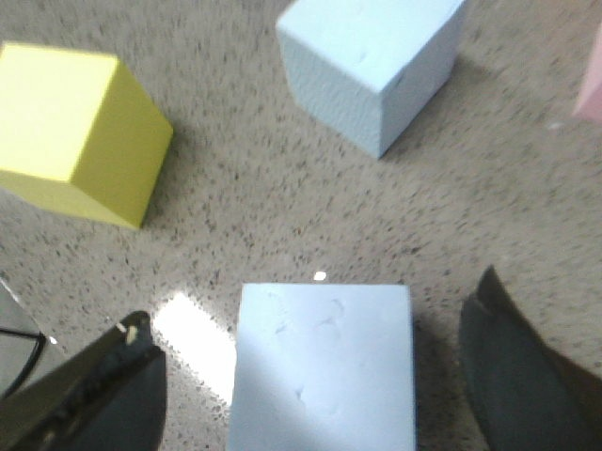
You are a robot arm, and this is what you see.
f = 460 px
The smooth block at (324, 367), left or right of the fingertips, and how much, in cm? right 0.6 centimeters
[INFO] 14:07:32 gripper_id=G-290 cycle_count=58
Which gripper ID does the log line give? G-290
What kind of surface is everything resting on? It's a grey-brown, speckled surface that looks a bit like stone or concrete.
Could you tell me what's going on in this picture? A gripper's two dark fingers are positioned on either side of a pale blue block at the bottom of the view. Another pale blue block and a yellow one lie further away, and part of something pink shows at the right edge. A bright patch of reflected light shines on the surface near the left finger.
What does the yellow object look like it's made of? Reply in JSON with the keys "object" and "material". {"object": "yellow block", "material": "possibly painted wood or plastic"}
